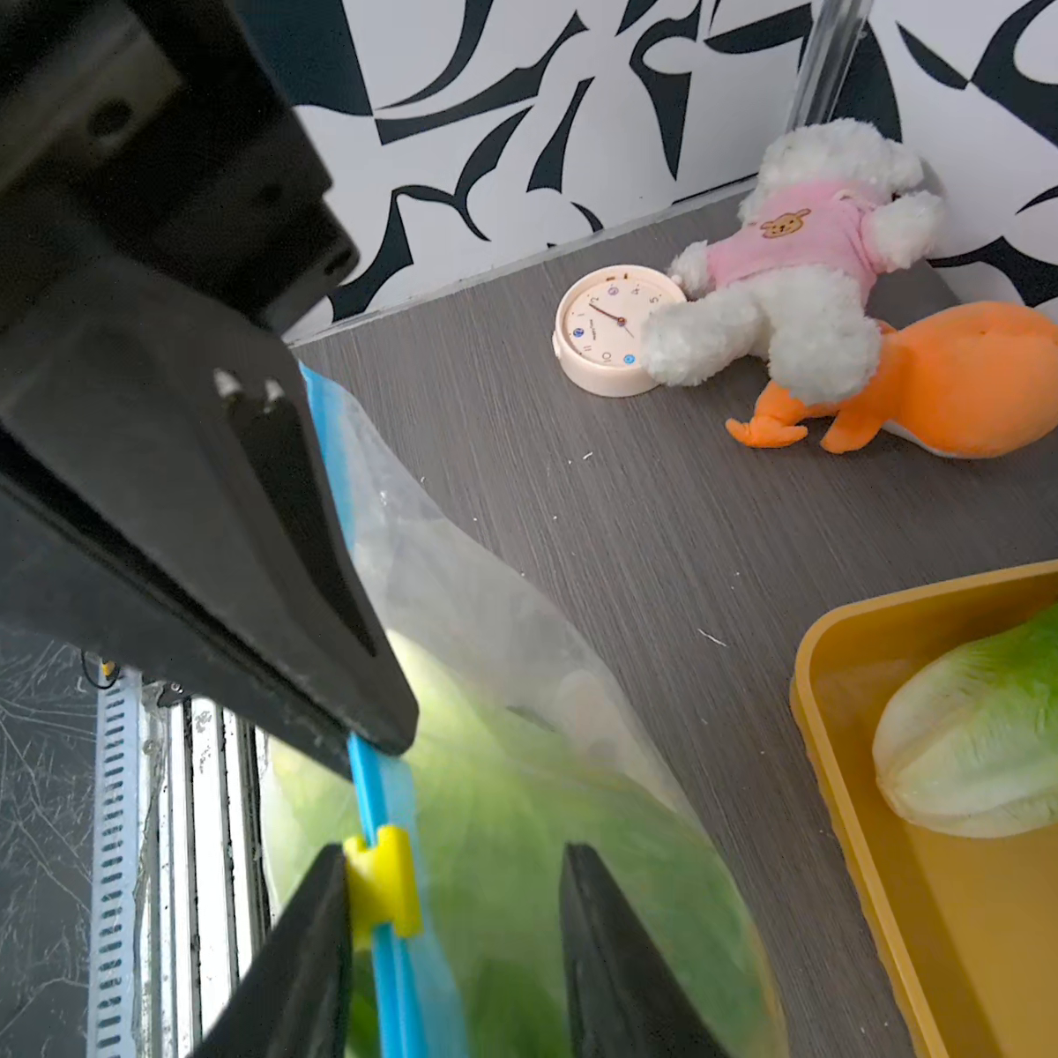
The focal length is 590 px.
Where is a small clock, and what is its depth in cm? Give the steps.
Position in the image: (610, 331)
Endpoints: (592, 394), (632, 264)
Size in pixels = √((632 - 592)² + (394 - 264)²) = 136 px
Actual size ≈ 13.3 cm
Distance from the camera = focal length × actual size / size in pixels = 590 × 13.3 / 136 = 57.7 cm
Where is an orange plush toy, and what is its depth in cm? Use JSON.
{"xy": [940, 383], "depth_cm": 42.9}
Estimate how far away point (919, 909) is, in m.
0.370
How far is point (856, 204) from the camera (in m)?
0.494
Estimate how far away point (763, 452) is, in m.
0.520
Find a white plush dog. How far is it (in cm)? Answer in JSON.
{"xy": [805, 276], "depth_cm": 47.2}
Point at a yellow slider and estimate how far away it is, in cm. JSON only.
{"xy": [383, 884], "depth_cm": 8.8}
